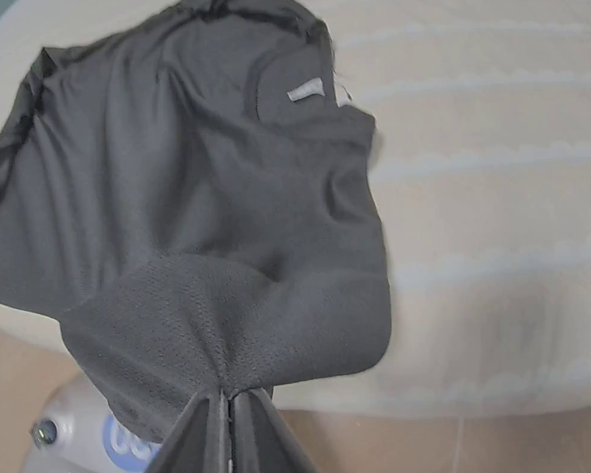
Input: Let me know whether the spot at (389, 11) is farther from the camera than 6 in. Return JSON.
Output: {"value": true}
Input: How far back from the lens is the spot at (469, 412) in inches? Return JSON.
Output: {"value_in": 6.9}
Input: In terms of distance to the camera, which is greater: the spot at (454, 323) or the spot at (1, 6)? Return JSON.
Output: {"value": "spot at (1, 6)"}
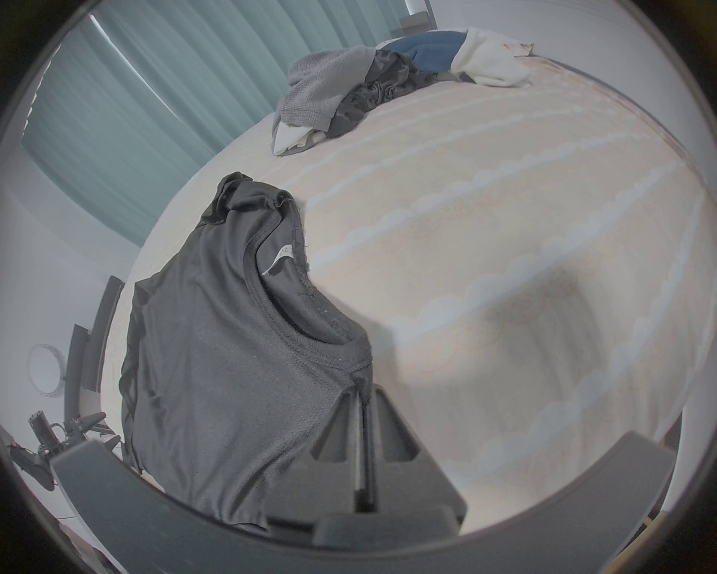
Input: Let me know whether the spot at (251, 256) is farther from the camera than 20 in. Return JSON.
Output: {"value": false}
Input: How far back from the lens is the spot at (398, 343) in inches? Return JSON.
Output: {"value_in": 4.0}
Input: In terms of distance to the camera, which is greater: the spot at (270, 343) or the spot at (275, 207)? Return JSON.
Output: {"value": "spot at (275, 207)"}
